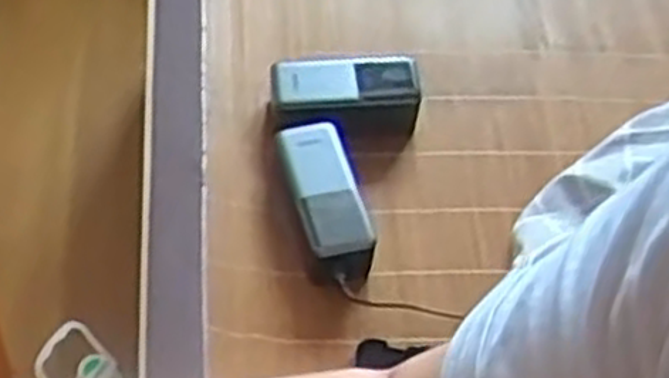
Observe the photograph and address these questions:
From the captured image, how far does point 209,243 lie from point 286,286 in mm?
70

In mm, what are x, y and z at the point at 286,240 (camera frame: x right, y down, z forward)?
(-40, 42, 860)

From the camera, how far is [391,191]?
898 mm

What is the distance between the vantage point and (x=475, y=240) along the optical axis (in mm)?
880

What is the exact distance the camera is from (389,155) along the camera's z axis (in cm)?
91.7

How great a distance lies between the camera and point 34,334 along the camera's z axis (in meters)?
1.30

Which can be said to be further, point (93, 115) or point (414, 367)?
point (93, 115)

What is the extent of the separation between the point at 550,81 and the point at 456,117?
0.322 ft

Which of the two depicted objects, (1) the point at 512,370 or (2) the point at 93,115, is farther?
(2) the point at 93,115

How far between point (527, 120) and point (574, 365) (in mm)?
617

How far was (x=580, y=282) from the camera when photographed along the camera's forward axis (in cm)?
36.3

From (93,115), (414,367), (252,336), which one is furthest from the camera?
(93,115)

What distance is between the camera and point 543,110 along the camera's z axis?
3.146 ft

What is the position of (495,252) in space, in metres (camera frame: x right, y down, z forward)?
(0.131, 0.052, 0.874)

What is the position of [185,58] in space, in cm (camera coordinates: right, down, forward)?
(-13.4, -11.6, 93.7)

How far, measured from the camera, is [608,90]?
97.7cm

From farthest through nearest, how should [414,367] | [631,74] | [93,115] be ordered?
[93,115]
[631,74]
[414,367]

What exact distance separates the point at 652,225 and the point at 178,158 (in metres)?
0.60

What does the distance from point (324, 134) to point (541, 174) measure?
0.20m

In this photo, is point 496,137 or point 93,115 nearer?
point 496,137

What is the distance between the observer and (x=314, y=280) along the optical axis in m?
0.85

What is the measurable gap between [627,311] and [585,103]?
658 mm

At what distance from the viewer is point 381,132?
91.7cm
